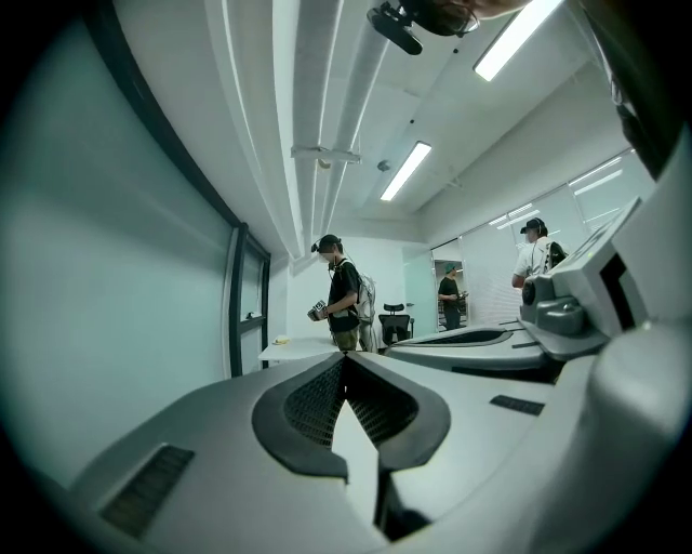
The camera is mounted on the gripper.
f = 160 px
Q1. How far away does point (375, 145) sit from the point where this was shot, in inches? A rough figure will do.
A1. About 82 in

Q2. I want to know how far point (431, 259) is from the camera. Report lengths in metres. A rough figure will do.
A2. About 3.87 m

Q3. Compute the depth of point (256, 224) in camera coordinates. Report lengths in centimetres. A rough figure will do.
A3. About 127 cm

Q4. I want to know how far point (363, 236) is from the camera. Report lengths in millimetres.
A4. About 3658 mm

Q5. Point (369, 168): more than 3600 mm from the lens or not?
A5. Nope

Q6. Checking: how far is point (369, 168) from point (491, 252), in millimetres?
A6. About 2645 mm

